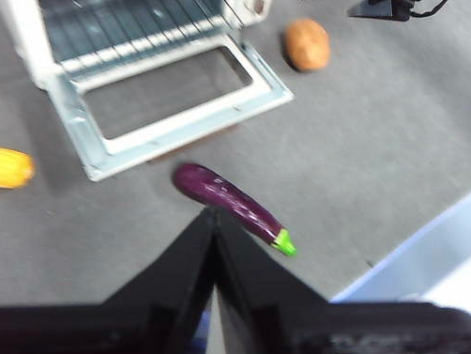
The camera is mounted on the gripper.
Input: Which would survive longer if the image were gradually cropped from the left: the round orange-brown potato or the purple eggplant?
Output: the round orange-brown potato
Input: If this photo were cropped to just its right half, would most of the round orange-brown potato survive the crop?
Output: yes
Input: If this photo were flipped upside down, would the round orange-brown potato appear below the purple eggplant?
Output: yes
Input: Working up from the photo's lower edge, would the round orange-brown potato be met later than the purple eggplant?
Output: yes
